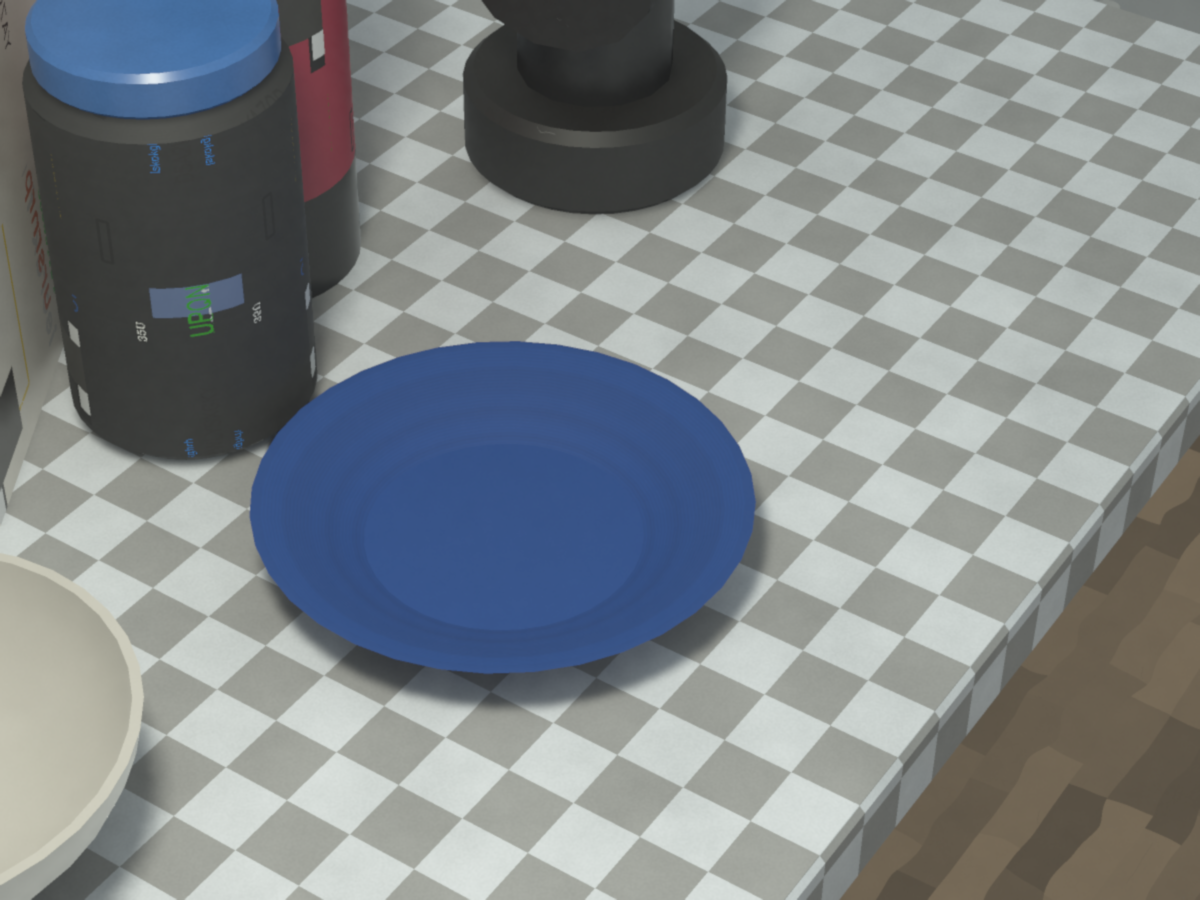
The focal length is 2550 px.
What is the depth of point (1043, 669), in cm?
207.5
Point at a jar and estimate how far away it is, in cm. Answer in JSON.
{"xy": [173, 218], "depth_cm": 74.4}
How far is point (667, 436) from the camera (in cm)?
80.0
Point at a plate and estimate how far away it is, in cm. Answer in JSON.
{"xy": [502, 507], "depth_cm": 78.8}
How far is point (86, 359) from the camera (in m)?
0.790
